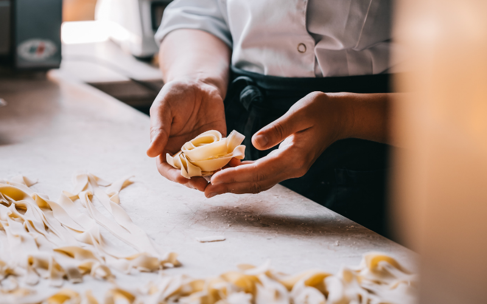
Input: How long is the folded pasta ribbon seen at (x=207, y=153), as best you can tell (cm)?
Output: 7.6 centimetres.
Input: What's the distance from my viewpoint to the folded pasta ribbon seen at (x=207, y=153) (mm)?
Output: 562 millimetres.
